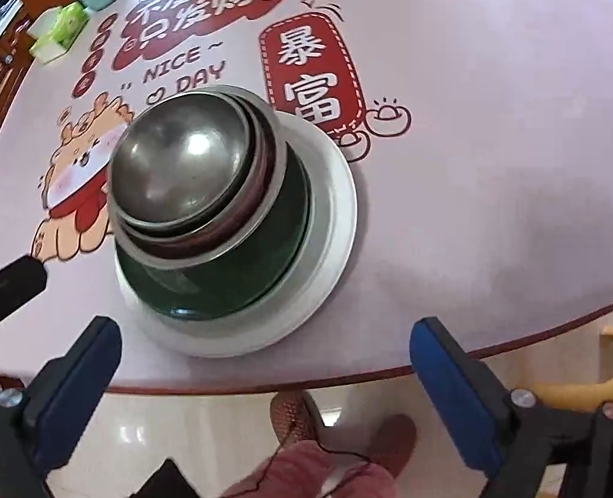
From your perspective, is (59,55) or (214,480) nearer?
(59,55)

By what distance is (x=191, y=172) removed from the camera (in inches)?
9.11

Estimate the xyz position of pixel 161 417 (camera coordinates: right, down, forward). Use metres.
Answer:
(-0.462, 0.574, 1.069)

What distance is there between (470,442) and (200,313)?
21.8cm

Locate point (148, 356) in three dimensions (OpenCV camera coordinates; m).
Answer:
(-0.139, 0.100, 0.300)

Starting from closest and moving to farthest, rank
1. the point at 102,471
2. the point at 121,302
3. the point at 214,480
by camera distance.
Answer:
the point at 121,302 → the point at 214,480 → the point at 102,471

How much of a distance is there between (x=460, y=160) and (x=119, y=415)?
1.329m

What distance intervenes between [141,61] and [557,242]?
22.51 inches

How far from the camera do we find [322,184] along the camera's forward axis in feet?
0.931

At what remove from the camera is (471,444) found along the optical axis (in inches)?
3.07

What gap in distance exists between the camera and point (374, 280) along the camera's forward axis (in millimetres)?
272

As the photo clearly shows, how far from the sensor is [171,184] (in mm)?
232

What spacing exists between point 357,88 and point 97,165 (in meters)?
0.332

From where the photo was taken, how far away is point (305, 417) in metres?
0.894

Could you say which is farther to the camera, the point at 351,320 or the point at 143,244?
the point at 351,320

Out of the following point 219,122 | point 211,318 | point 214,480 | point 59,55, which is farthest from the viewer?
point 214,480

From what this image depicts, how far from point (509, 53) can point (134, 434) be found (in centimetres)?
140.2

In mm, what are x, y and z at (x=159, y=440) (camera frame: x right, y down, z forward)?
(-468, 654, 1043)

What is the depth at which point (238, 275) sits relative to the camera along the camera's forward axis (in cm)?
25.0

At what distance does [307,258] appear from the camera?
0.264 meters

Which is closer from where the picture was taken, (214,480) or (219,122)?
(219,122)

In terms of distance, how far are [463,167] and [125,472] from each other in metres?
1.376

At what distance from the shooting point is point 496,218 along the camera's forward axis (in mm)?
259
